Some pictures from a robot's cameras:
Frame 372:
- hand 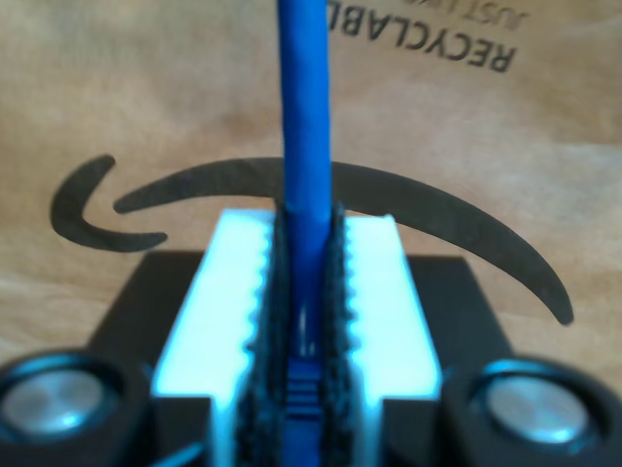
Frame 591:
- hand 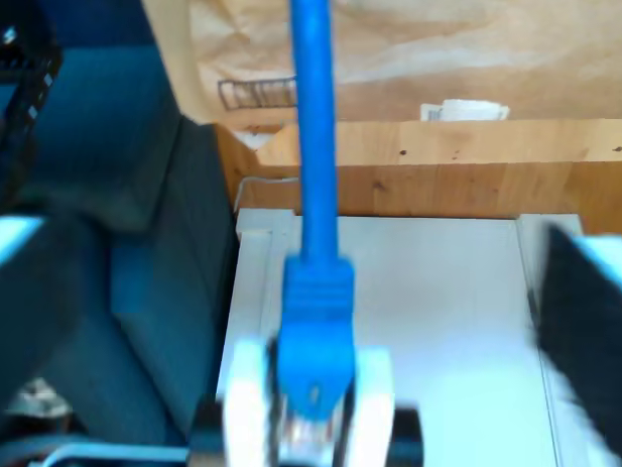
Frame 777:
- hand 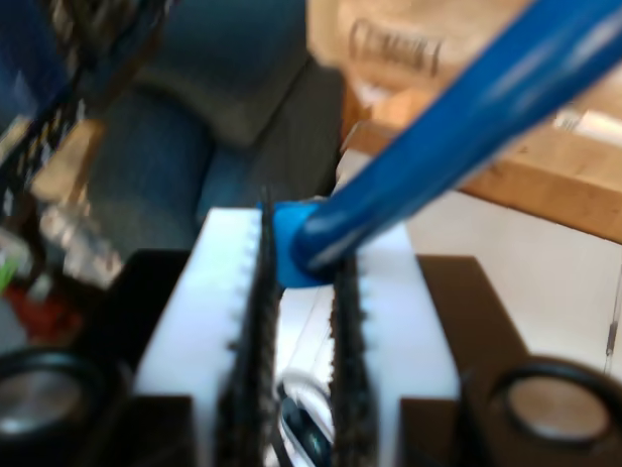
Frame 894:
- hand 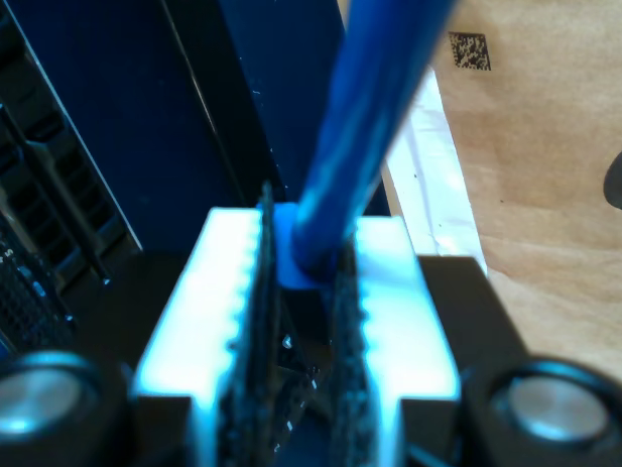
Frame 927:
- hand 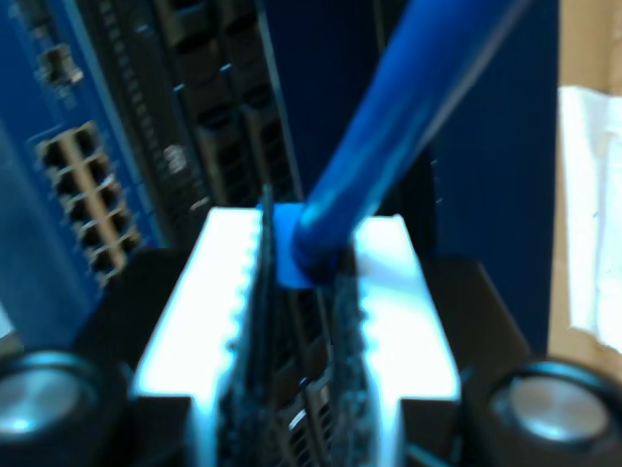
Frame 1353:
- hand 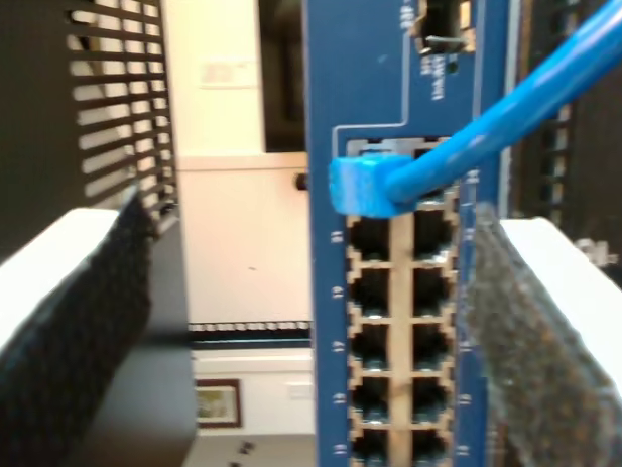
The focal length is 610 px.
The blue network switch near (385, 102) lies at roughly 13.4 cm from the camera.
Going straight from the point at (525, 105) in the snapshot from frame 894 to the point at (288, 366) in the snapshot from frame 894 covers 36.7 cm.
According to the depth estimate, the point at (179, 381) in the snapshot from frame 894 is 6.7 cm from the camera.
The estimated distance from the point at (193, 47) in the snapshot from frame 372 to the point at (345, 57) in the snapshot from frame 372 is 6.3 cm.
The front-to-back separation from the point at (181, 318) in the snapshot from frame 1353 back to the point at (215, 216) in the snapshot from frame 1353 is 173.3 cm.
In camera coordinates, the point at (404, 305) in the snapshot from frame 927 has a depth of 8.0 cm.
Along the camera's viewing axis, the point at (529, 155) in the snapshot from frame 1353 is 12.5 cm out.
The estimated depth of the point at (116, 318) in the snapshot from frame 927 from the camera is 7.8 cm.
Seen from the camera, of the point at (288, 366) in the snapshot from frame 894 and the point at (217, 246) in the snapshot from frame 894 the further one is the point at (288, 366) in the snapshot from frame 894.
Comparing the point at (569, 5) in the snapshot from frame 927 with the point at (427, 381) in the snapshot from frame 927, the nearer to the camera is the point at (427, 381) in the snapshot from frame 927.
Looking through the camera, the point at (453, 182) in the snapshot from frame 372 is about 28.5 cm away.
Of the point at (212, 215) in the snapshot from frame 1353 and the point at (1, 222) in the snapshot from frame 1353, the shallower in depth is the point at (1, 222) in the snapshot from frame 1353.
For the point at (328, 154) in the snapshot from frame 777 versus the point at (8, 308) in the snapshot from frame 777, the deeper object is the point at (8, 308) in the snapshot from frame 777.
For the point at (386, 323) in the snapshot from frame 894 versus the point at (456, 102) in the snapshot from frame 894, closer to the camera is the point at (386, 323) in the snapshot from frame 894.
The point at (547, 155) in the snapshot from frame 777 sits 67.4 cm from the camera.
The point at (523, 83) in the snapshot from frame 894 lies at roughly 28.5 cm from the camera.
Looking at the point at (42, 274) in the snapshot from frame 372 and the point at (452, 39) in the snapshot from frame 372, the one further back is the point at (42, 274) in the snapshot from frame 372.
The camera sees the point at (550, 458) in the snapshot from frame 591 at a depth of 145.3 cm.
